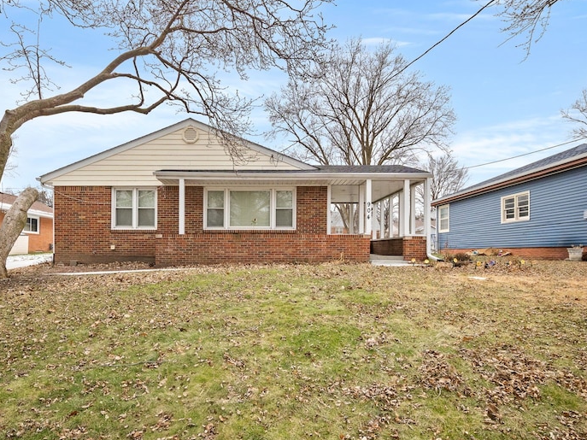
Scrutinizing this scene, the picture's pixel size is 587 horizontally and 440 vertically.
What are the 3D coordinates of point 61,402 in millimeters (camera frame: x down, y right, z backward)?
(1677, -2126, -3215)

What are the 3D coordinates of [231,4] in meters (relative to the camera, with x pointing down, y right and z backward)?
(-3.75, -1.11, -6.86)

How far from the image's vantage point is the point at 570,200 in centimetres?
1408

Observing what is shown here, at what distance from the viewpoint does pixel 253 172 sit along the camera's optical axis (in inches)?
509

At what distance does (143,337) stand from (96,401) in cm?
140

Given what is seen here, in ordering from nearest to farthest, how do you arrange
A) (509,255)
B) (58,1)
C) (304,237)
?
(58,1)
(304,237)
(509,255)

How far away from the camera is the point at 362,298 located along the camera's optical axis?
650cm

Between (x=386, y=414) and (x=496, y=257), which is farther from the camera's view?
(x=496, y=257)

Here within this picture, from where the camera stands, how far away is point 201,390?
3.48m

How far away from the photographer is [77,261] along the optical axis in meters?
13.3

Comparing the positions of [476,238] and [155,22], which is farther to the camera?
[476,238]

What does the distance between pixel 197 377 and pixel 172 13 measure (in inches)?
350

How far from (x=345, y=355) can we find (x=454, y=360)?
1.15m

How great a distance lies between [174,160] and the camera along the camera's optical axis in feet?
45.5

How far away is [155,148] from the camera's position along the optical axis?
13846 millimetres

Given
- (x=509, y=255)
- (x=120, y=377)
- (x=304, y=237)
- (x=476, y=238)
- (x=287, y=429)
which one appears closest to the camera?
(x=287, y=429)

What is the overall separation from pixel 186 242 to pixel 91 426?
9.26 metres

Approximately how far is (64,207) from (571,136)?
3220 cm

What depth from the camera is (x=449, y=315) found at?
221 inches

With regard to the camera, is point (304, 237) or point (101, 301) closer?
point (101, 301)

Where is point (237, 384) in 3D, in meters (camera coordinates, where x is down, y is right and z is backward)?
(1.62, -0.55, -3.58)

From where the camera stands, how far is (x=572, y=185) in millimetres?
14042

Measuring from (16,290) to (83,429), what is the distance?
18.0 feet
